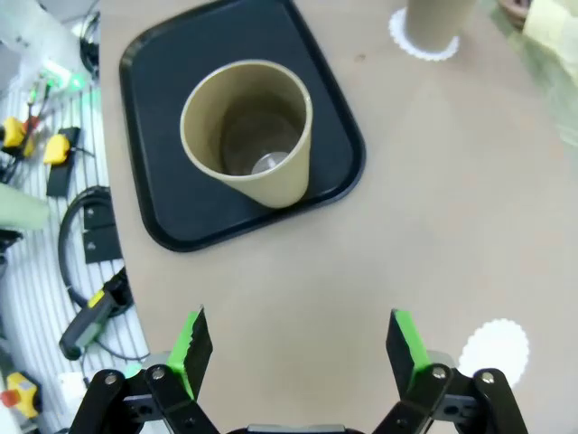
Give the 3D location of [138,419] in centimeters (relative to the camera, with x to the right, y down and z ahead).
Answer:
(-5.2, 6.6, 9.0)

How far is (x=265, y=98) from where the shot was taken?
0.800 feet

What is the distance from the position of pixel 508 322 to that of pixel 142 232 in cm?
44.2

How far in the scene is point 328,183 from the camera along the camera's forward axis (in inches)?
13.49

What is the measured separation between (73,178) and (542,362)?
0.83 m

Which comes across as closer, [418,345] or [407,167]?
[418,345]

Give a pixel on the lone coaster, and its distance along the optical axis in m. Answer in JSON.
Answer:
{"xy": [492, 352], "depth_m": 0.305}

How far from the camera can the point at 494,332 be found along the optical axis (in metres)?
0.31

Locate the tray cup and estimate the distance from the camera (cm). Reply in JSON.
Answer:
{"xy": [248, 135], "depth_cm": 29.6}

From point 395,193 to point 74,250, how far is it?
22.48 inches

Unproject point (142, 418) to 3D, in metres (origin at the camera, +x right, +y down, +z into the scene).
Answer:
(-0.051, 0.065, 0.090)

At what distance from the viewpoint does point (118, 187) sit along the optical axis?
376mm

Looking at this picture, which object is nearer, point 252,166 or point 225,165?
point 225,165

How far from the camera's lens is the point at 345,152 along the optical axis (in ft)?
1.13

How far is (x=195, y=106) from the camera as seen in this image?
0.21m

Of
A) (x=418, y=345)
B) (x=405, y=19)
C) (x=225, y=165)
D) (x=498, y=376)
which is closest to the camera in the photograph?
(x=498, y=376)

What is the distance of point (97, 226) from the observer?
519 mm

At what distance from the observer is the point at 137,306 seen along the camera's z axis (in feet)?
1.16

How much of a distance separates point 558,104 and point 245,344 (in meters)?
0.52
